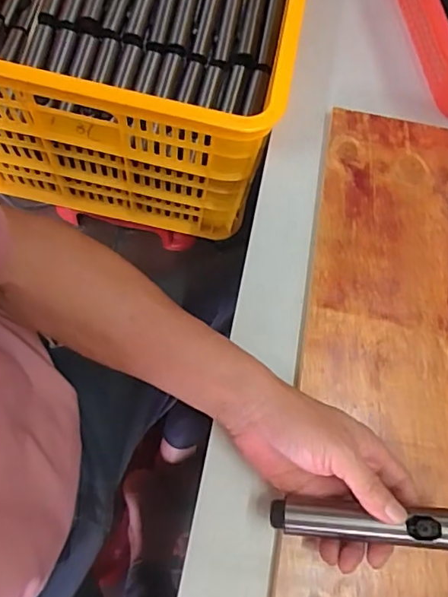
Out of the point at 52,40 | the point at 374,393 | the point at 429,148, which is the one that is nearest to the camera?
the point at 374,393

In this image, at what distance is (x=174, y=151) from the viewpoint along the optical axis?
586 millimetres

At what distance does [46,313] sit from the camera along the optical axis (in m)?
0.425

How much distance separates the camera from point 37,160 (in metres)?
0.673

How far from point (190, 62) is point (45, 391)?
42.3 cm

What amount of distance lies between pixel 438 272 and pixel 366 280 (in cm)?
7.1

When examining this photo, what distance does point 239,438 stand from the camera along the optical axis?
42.6 cm

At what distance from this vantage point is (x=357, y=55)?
0.580 m

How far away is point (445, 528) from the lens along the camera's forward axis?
0.388m

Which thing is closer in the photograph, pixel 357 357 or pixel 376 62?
pixel 357 357

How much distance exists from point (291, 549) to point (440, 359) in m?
0.203

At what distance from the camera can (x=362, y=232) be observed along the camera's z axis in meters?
0.510

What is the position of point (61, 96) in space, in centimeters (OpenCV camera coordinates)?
(-15.9, -19.9, 50.3)

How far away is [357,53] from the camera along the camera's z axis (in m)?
0.579

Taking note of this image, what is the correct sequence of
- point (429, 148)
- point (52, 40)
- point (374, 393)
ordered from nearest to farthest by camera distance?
point (374, 393) < point (429, 148) < point (52, 40)

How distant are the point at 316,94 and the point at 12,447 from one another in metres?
0.467

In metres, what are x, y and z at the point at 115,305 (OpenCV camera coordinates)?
(-0.084, 0.003, 0.416)

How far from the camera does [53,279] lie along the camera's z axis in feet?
1.344

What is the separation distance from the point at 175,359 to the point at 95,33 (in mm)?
450

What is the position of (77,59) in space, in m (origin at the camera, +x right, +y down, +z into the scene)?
(-0.194, -0.317, 0.671)

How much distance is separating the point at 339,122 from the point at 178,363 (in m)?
0.309

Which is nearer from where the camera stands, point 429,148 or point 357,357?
point 357,357

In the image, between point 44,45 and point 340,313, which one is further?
point 44,45
